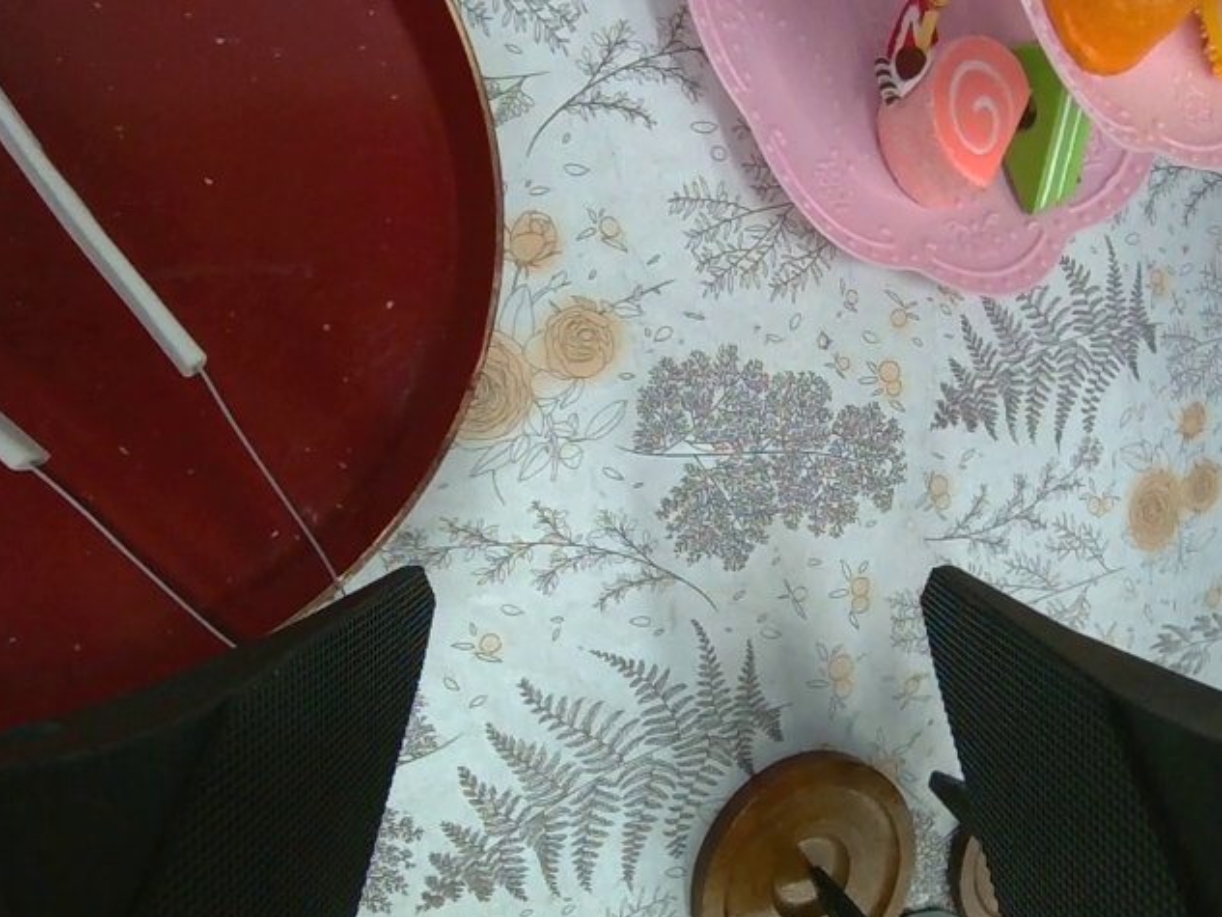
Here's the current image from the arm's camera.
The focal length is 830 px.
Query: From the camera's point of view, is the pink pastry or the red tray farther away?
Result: The pink pastry
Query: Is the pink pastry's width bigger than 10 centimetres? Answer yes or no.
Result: No
